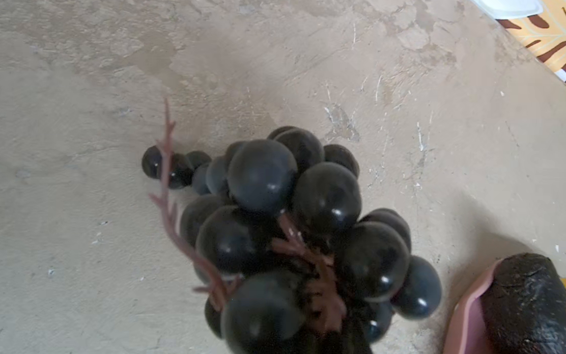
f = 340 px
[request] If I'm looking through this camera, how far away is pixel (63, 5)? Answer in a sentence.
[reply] Seen from the camera, pixel (63, 5) lies at a depth of 8.5 in.
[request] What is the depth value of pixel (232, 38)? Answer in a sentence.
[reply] Pixel (232, 38) is at a depth of 9.9 in.
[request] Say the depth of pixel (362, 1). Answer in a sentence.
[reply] The range from the camera to pixel (362, 1) is 12.1 in.
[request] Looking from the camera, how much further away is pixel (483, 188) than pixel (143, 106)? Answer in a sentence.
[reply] Measured from the camera, pixel (483, 188) sits behind pixel (143, 106) by 3.7 in.
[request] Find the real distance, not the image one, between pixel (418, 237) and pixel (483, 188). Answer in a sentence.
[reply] The actual distance between pixel (418, 237) and pixel (483, 188) is close to 4.0 in.
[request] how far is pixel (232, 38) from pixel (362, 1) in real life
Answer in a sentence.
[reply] The segment joining pixel (362, 1) and pixel (232, 38) has a length of 5.5 in.
